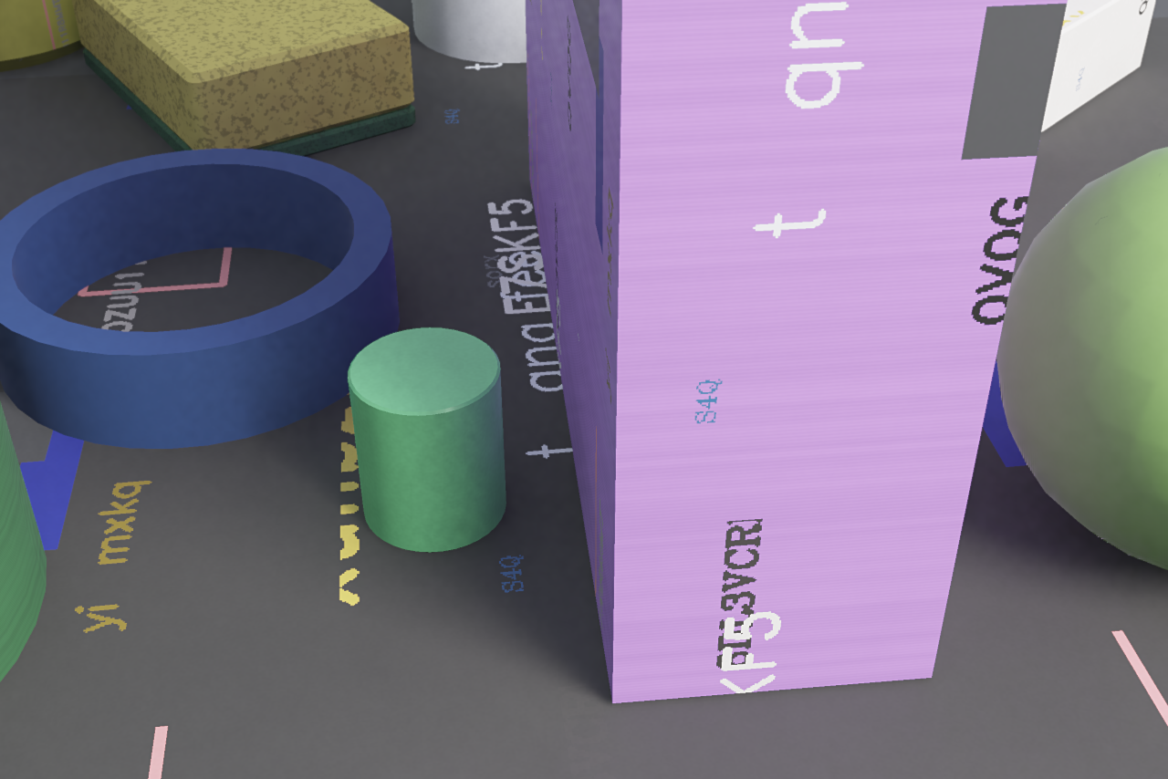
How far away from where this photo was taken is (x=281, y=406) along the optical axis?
30.7 centimetres

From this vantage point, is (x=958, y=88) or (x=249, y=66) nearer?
(x=958, y=88)

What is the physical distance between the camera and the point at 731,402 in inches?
8.27

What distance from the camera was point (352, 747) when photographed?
0.239 m

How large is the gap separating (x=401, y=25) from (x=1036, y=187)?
185 mm

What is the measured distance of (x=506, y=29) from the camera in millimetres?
462

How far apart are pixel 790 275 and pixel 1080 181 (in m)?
0.234

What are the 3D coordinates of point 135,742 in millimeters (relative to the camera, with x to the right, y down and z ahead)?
(-75, 59, 240)

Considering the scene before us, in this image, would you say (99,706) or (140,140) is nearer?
(99,706)

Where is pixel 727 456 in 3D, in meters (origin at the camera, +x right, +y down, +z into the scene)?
(0.022, 0.010, 0.216)

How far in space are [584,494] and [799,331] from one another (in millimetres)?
85

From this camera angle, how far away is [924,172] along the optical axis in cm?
19.1

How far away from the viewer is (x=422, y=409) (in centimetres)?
25.8

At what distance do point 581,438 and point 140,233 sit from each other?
0.149m

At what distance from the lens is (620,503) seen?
0.719 ft

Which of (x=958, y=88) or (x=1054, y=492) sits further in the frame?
(x=1054, y=492)

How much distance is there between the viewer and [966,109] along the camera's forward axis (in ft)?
0.611
